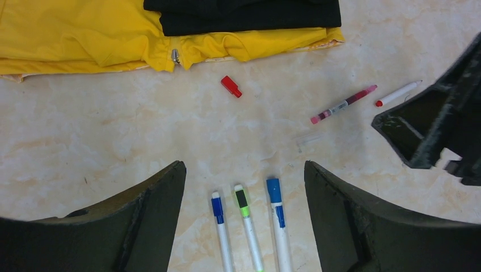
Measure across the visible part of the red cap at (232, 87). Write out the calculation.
Physical size ≈ 3.5 cm
Edge pixels: (223, 78), (240, 95)
Size in pixels = √((240 − 223)² + (95 − 78)²) = 24 px
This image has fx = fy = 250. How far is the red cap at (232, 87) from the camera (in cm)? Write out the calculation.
Depth = focal length × physical size ÷ size in pixels = 250 × 3.5 ÷ 24 = 36.5 cm
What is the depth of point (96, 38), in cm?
31.5
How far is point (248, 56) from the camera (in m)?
0.34
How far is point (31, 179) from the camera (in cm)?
31.5
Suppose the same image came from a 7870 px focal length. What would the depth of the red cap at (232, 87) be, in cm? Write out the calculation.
Depth = focal length × physical size ÷ size in pixels = 7870 × 3.5 ÷ 24 = 1147.7 cm
